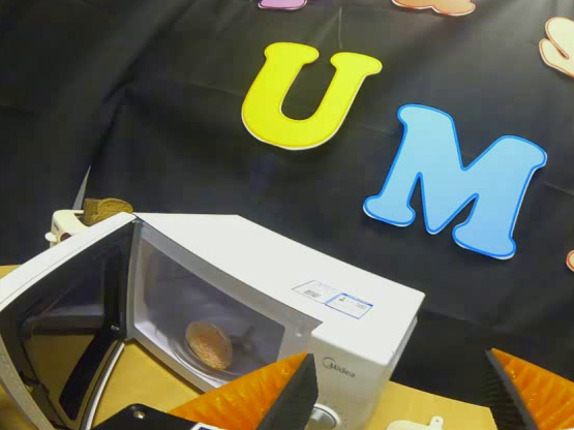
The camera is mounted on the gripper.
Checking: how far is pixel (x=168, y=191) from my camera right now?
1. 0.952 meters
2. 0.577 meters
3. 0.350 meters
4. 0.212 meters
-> 1. 0.952 meters
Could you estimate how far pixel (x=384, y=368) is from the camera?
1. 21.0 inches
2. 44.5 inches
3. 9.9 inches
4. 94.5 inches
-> 3. 9.9 inches
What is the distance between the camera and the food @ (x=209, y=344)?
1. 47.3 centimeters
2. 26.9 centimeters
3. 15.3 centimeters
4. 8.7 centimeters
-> 1. 47.3 centimeters
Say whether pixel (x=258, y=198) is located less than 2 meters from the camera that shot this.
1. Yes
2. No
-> 1. Yes
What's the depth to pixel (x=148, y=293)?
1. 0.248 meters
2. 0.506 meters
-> 2. 0.506 meters
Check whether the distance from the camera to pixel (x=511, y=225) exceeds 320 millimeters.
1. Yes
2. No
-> 1. Yes
